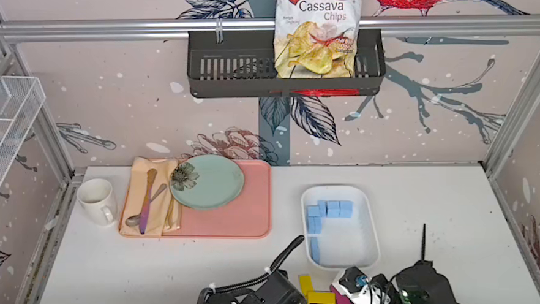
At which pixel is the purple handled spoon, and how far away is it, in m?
(152, 173), 1.211 m
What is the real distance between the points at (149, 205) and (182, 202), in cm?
8.8
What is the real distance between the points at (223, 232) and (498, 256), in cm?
65.2
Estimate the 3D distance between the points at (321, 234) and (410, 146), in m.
0.376
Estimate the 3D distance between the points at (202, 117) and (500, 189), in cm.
84.4
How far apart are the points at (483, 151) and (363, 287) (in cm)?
76.9
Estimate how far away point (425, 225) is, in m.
1.102
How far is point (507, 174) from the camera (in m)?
1.214
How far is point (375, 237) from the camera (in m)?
0.999
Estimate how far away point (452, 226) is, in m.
1.104
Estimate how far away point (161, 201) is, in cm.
114.1
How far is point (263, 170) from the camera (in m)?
1.220
